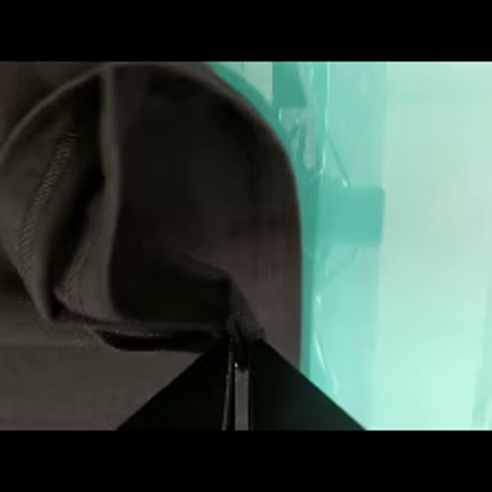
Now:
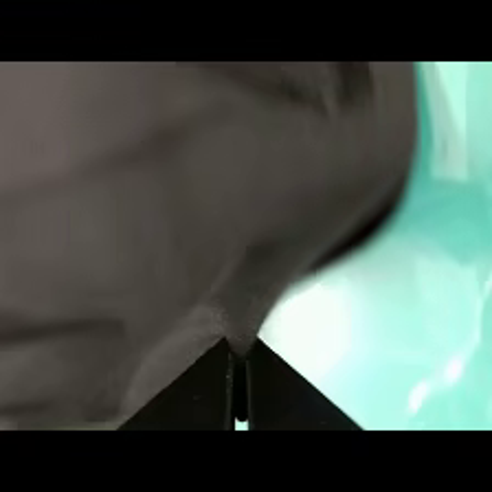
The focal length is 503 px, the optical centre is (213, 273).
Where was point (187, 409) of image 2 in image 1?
on the gripper
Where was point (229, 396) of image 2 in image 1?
on the gripper
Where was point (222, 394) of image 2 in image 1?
on the gripper
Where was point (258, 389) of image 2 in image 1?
on the gripper
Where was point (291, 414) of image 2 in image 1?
on the gripper
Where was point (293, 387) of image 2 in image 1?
on the gripper
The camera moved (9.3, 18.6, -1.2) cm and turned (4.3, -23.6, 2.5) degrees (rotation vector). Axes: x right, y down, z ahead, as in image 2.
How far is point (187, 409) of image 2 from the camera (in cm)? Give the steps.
In image 1: it moves with the camera, so can't triangulate
Depth by eye ≈ 11.2 cm
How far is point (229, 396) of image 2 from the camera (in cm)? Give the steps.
In image 1: it moves with the camera, so can't triangulate
Depth by eye ≈ 12.2 cm
